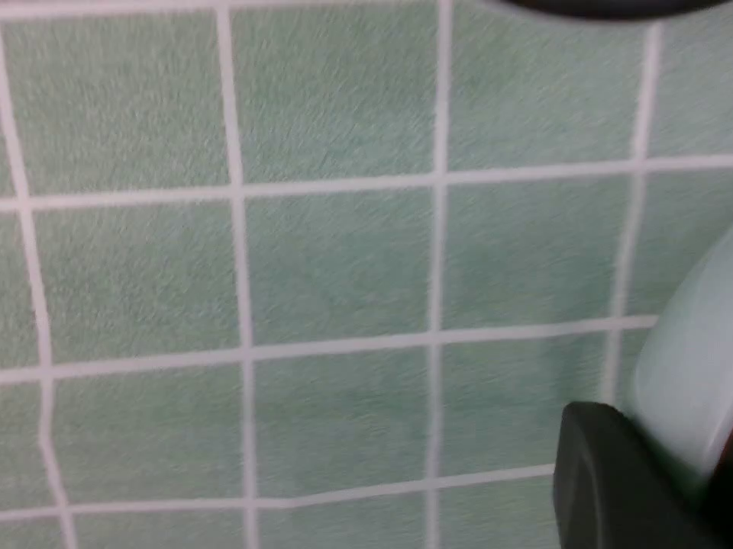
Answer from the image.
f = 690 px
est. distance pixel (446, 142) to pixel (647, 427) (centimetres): 7.7
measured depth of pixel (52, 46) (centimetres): 14.0
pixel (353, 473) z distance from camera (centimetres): 18.1
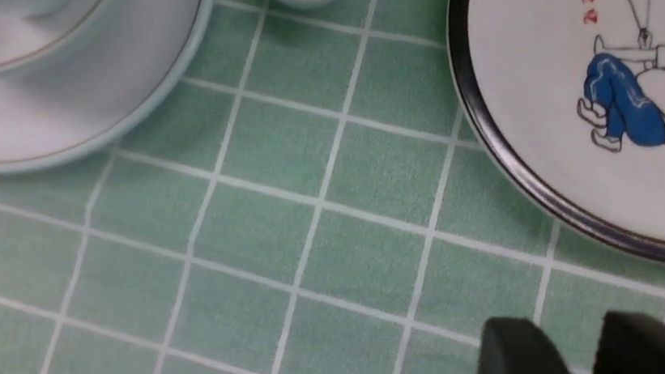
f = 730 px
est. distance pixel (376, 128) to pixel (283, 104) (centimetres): 4.3
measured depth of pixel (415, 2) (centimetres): 33.1
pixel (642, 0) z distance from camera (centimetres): 32.0
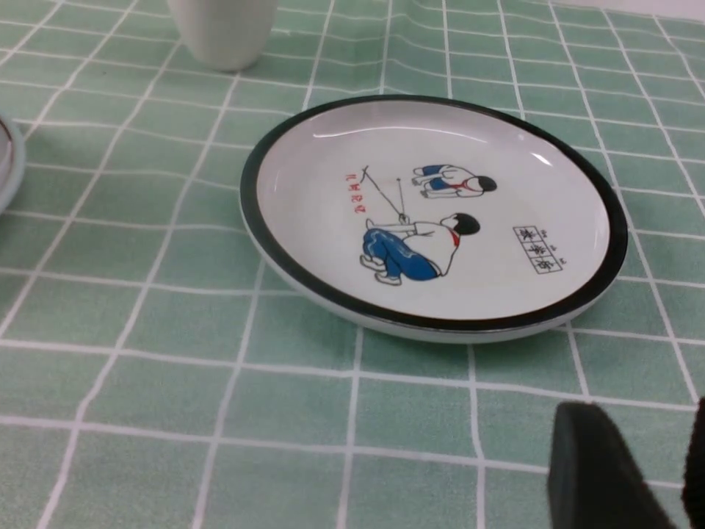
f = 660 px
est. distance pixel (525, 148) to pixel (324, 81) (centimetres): 15.2
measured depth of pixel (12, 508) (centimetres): 23.0
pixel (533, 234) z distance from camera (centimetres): 34.7
